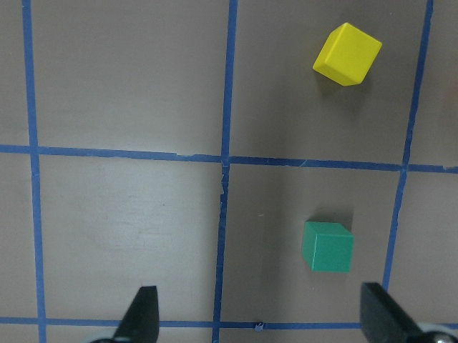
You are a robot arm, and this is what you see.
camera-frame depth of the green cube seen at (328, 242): 407 millimeters
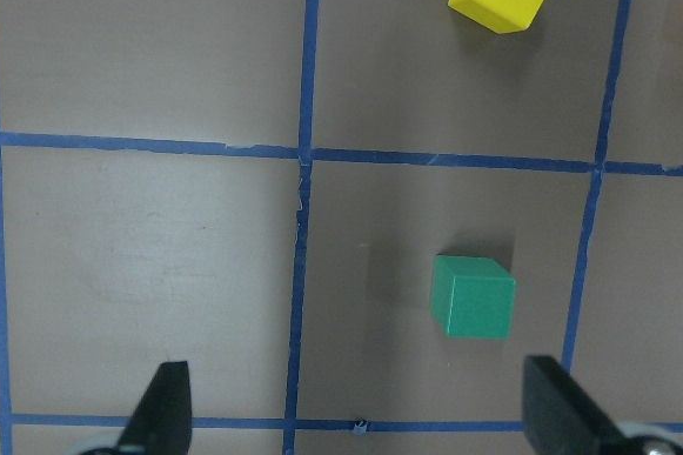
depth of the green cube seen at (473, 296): 410 millimeters
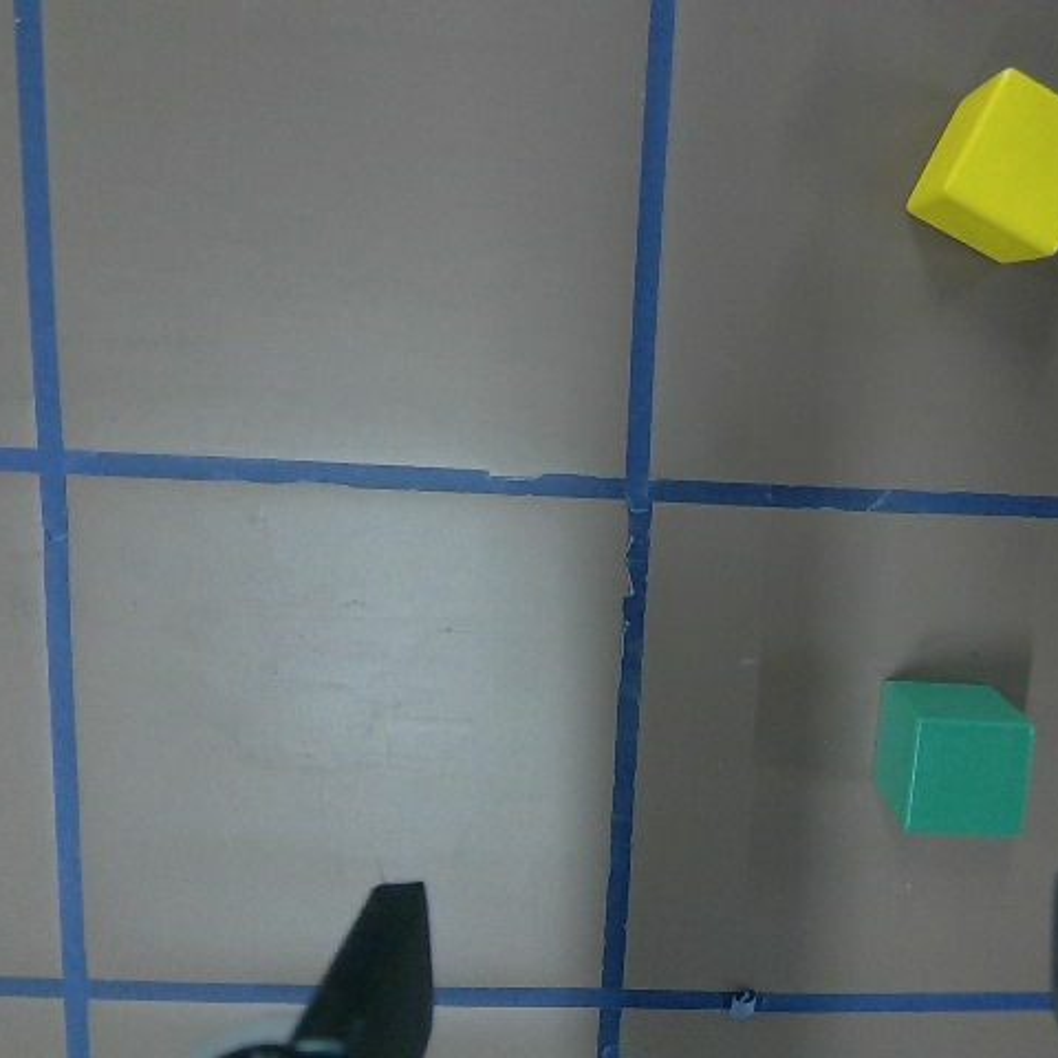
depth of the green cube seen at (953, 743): 408 millimeters
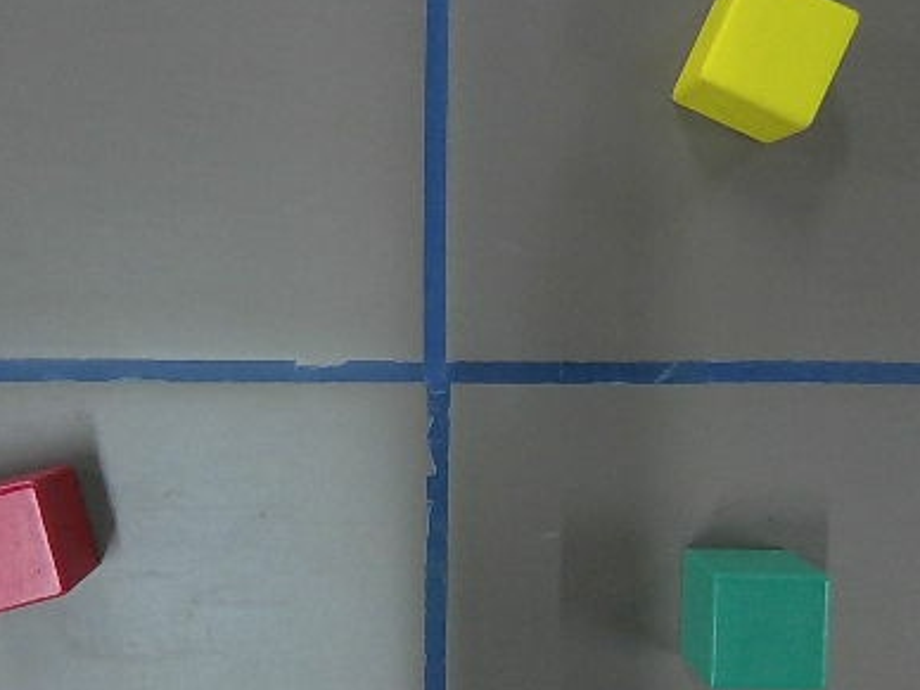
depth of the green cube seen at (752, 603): 452 millimeters
